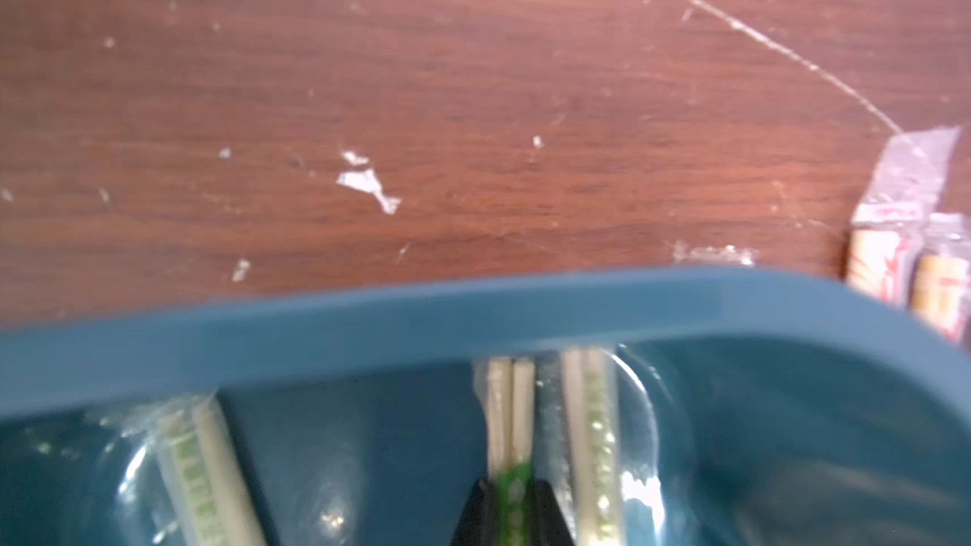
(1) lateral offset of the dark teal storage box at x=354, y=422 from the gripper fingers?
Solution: Left: 3.6 cm.
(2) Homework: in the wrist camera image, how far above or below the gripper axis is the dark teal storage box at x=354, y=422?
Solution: Up: 1.7 cm.
